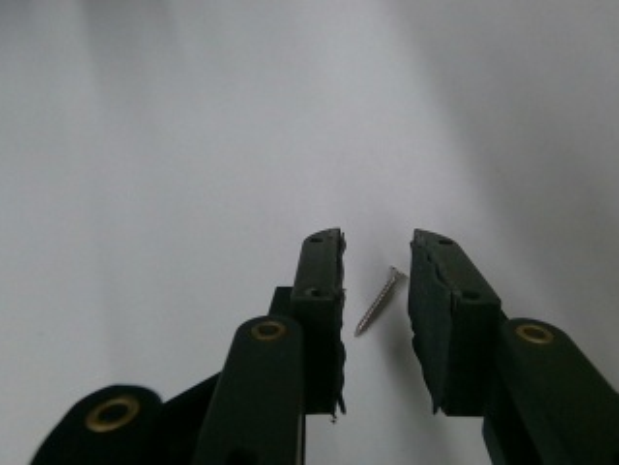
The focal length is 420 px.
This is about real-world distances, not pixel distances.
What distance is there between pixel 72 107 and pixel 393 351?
17.1 centimetres

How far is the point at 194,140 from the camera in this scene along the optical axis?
0.170 meters

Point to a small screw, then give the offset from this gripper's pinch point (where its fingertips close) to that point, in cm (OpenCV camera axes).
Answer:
(382, 299), offset (0.8, 1.5, 2.1)

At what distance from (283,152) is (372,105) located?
0.038m

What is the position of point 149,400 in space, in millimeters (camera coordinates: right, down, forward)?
(-22, 23, 59)

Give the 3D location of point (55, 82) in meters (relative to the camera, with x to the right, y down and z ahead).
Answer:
(-0.116, -0.069, 0.198)

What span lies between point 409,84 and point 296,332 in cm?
12.0

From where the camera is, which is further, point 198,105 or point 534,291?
point 198,105

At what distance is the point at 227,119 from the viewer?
0.556ft

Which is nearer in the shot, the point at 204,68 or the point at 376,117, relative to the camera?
the point at 376,117

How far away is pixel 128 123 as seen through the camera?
0.181 meters

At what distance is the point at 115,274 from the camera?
159 mm

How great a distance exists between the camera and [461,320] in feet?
0.222

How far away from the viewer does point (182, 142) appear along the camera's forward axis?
0.171 metres

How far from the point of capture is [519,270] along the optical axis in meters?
0.126

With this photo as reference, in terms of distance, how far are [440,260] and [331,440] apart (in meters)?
0.073

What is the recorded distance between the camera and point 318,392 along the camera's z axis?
75mm

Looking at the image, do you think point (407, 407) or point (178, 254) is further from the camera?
point (178, 254)
